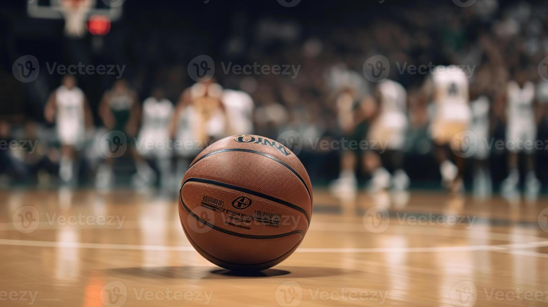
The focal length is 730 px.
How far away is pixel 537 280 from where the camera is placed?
13.6 ft

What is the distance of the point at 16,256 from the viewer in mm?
4728

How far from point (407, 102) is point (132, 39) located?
916 centimetres

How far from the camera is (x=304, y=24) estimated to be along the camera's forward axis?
2270 cm

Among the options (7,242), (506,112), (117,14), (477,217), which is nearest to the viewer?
(7,242)

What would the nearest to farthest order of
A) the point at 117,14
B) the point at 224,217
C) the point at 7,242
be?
the point at 224,217 → the point at 7,242 → the point at 117,14

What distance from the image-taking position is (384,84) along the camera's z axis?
15.0m

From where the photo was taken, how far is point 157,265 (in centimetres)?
448

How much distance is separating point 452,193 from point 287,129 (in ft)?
25.2

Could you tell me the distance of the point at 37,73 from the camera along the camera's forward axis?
20.4 m

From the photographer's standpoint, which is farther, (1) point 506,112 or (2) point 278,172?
(1) point 506,112

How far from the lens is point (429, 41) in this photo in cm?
1818

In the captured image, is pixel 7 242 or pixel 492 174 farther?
pixel 492 174

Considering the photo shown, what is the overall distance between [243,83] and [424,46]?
6.42 m

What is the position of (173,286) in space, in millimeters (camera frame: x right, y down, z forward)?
(-511, 672, 3701)

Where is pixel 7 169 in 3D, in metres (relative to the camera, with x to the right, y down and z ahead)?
(-6.01, 0.35, 16.45)

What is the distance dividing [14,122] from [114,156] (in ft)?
10.0

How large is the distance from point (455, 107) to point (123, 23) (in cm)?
1243

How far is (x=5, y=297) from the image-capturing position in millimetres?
3271

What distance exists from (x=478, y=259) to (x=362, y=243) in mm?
1138

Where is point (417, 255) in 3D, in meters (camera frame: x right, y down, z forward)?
(1.03, 0.73, 5.24)

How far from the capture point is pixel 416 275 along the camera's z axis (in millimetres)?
4242

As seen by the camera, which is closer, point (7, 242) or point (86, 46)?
point (7, 242)
